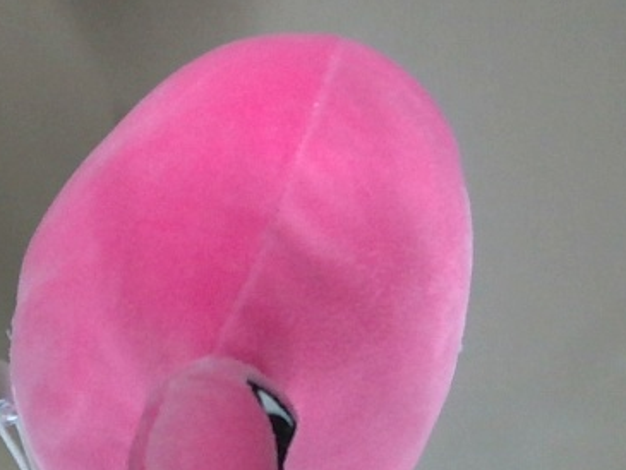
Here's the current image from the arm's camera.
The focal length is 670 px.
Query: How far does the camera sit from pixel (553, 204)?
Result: 53.6 cm
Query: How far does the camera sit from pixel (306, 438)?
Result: 16.8 cm
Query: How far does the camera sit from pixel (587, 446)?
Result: 69.1 cm
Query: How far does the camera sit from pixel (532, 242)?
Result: 55.4 cm
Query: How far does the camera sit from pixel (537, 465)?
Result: 70.2 cm
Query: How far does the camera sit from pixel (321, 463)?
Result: 17.0 cm
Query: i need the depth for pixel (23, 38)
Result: 43.6 cm
